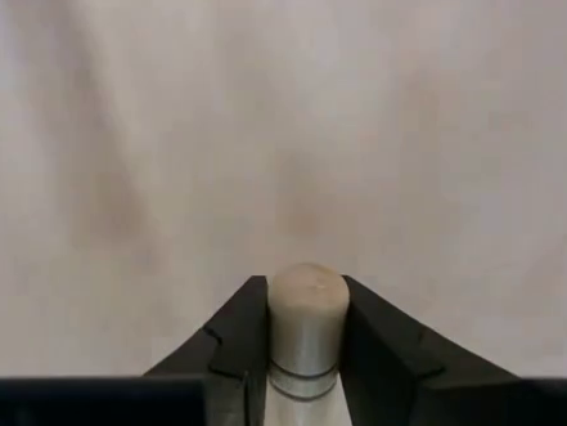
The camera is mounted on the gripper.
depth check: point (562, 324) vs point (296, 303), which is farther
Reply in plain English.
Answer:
As for point (562, 324) and point (296, 303), the farther away is point (562, 324).
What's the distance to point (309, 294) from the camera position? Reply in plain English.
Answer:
The camera is separated from point (309, 294) by 85 mm.
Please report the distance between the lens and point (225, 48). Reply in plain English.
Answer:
From the look of it, point (225, 48) is 137 mm from the camera.
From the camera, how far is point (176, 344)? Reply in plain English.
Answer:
Looking through the camera, point (176, 344) is about 155 mm away.
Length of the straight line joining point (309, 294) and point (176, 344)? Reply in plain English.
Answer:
Point (176, 344) lies at a distance from point (309, 294) of about 90 mm.
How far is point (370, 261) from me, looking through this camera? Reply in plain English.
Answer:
The picture puts point (370, 261) at a depth of 155 mm.
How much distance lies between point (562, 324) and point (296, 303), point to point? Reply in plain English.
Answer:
A straight line from point (562, 324) to point (296, 303) would be 137 mm long.
